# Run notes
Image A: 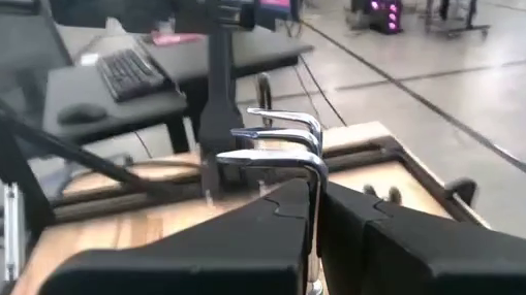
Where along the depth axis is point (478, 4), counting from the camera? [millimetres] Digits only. 5170
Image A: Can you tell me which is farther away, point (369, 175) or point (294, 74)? point (294, 74)
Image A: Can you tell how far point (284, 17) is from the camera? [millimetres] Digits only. 836
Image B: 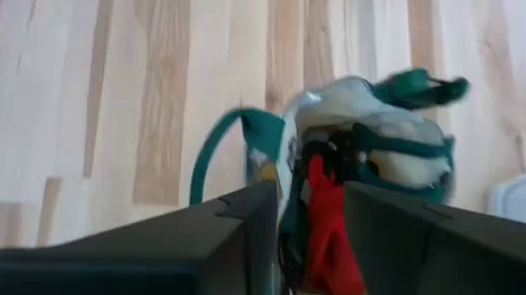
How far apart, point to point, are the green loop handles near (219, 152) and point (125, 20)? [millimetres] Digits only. 188
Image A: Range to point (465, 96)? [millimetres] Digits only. 2953
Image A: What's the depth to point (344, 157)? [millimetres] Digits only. 742
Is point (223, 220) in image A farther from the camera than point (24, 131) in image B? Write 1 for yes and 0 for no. 0
